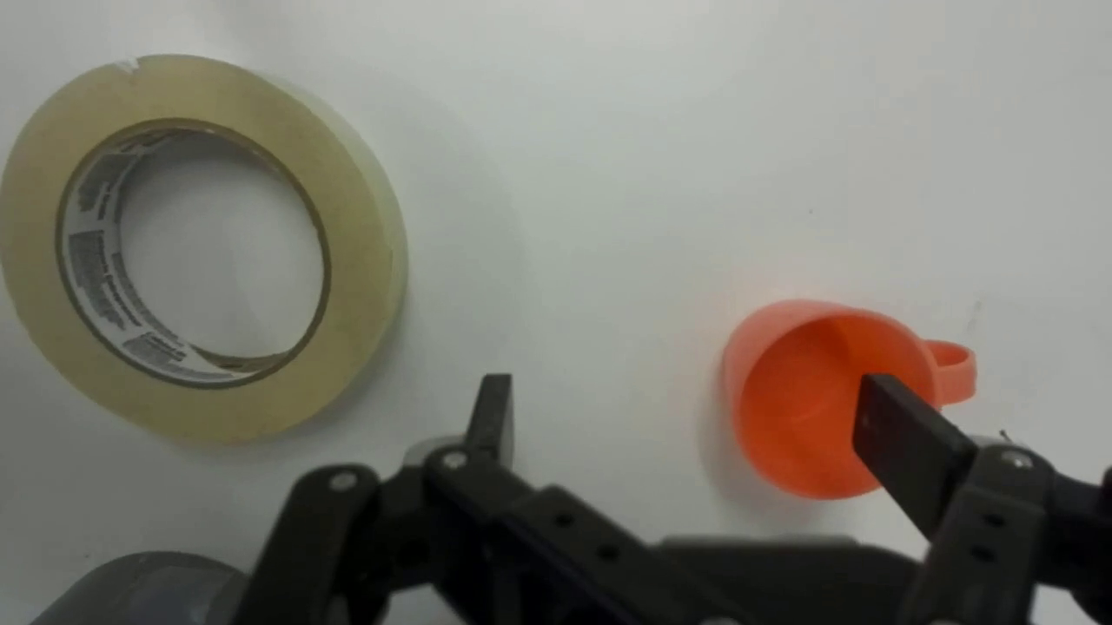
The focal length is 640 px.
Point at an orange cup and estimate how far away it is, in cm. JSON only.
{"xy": [809, 344], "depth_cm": 22.3}
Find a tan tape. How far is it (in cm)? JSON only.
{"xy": [226, 398], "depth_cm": 20.5}
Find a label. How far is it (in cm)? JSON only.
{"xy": [133, 331], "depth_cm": 21.2}
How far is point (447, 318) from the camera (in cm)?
22.2
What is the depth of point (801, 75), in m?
0.20
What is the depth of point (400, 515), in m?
0.11
